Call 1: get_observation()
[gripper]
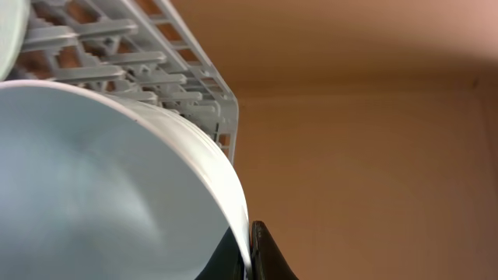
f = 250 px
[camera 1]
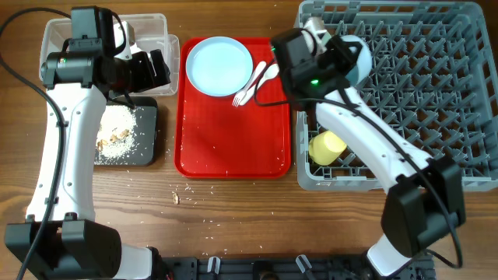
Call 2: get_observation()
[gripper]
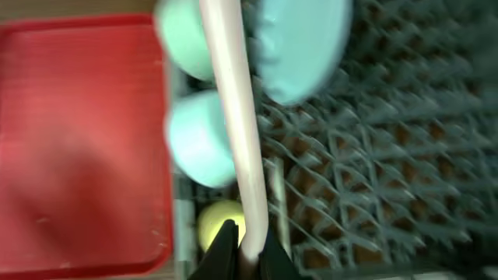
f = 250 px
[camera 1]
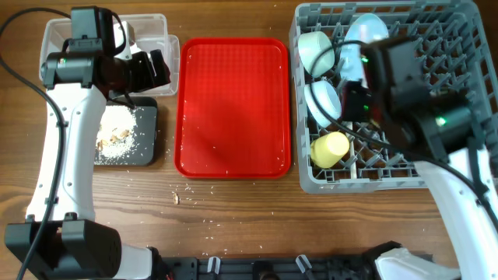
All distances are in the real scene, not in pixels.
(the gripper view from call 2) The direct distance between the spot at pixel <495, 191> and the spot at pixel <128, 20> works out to 62.1 centimeters.
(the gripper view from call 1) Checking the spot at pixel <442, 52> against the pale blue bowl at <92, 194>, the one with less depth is the pale blue bowl at <92, 194>.
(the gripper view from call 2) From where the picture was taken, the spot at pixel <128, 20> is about 42.3 centimeters away.
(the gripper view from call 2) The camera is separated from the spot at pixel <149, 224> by 37.2 centimeters.
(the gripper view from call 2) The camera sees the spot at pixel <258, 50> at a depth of 38.9 centimeters.
